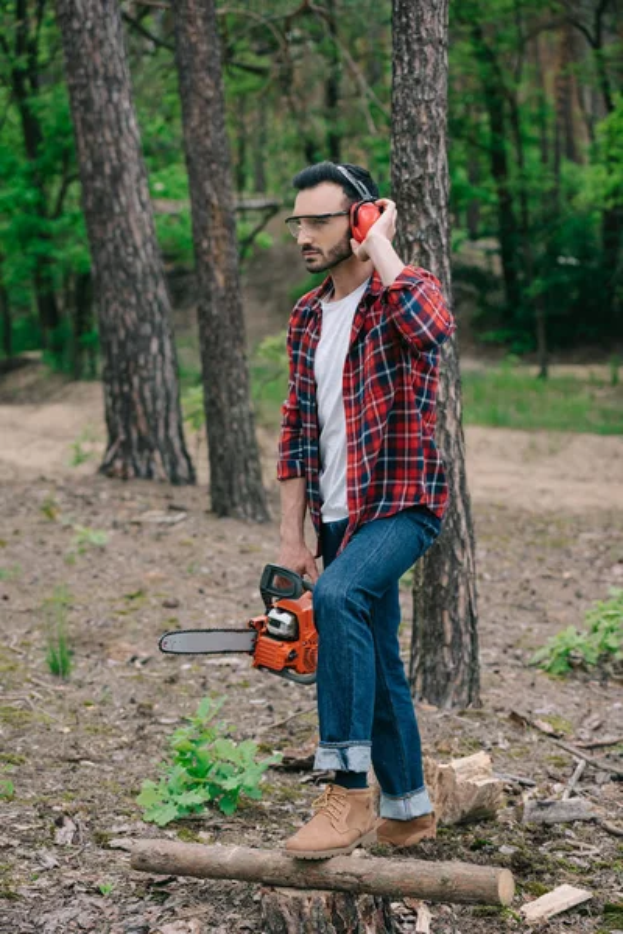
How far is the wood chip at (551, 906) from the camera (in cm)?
402.7
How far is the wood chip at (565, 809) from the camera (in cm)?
483.6
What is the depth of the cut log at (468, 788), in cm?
463.3
